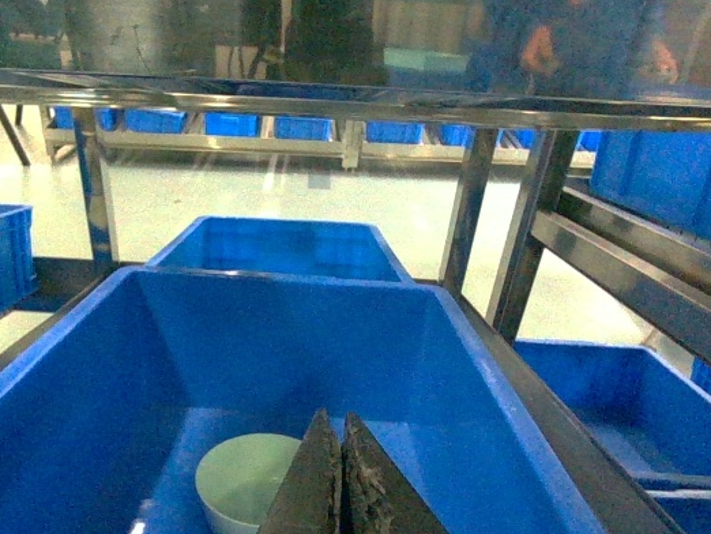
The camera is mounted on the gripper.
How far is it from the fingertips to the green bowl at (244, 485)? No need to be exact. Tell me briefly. The gap is 45 centimetres.
